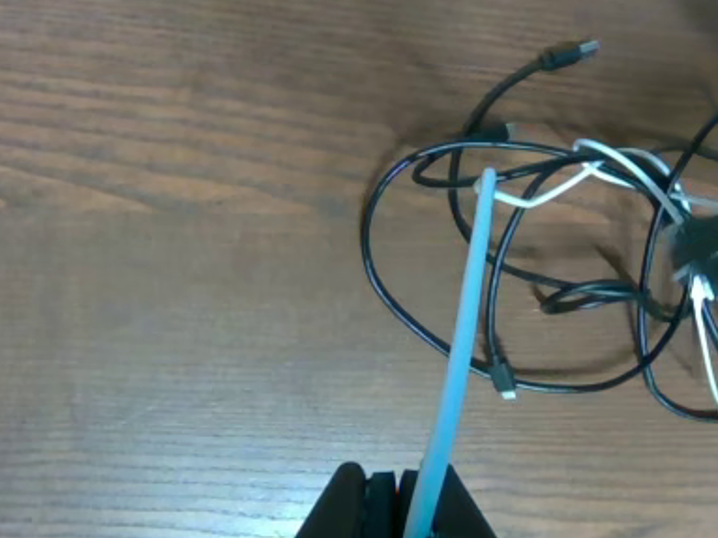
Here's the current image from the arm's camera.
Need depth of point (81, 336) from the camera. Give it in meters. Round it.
Point (81, 336) sits about 0.33 m away.
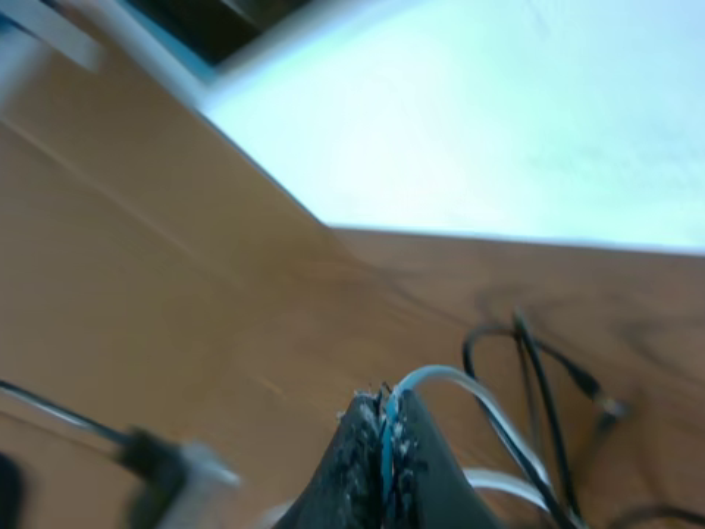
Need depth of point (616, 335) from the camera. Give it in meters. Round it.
Point (616, 335) sits about 0.48 m away.
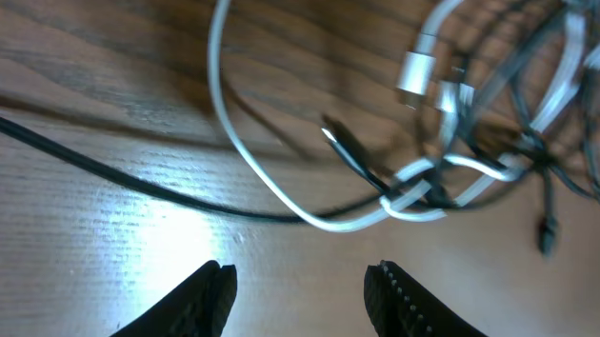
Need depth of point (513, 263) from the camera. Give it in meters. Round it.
Point (513, 263) sits about 0.24 m away.
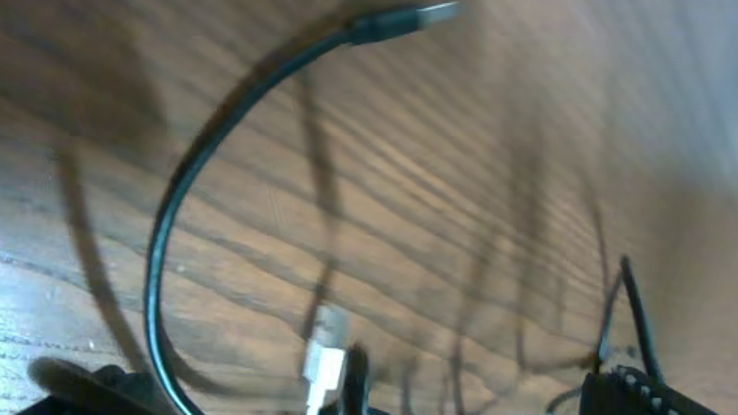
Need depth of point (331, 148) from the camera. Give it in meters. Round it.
Point (331, 148) sits about 0.17 m away.
